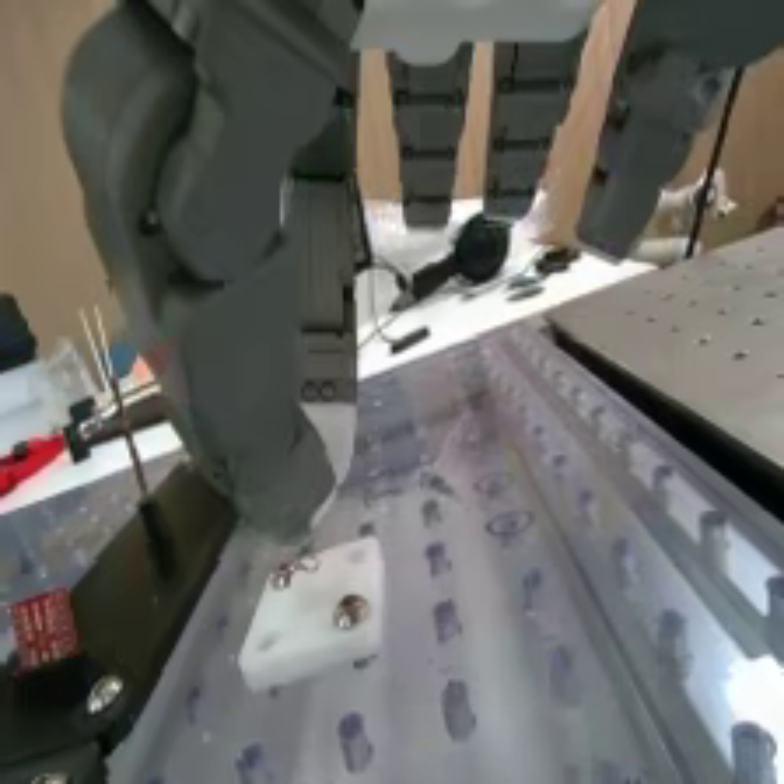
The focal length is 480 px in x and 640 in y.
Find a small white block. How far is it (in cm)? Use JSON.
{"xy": [292, 635], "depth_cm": 13.4}
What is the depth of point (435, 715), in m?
0.107
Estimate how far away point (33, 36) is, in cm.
239.9
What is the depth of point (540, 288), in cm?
72.8
